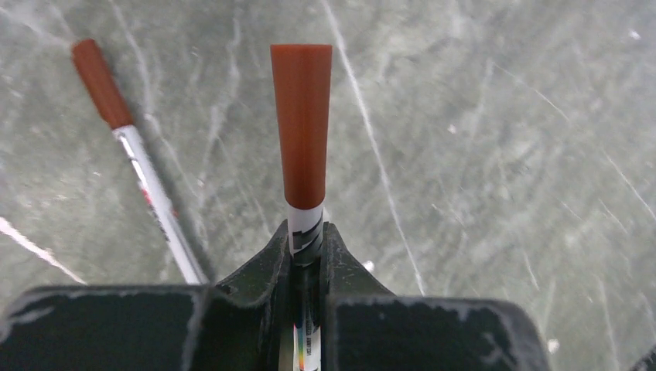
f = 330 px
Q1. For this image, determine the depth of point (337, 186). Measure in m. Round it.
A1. 0.19m.

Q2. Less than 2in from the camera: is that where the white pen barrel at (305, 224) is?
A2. No.

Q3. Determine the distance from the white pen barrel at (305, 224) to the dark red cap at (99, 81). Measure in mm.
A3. 135mm.

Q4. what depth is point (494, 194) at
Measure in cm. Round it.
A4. 21cm.

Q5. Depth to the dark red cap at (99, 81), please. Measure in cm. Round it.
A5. 16cm.

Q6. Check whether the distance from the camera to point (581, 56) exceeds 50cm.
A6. No.

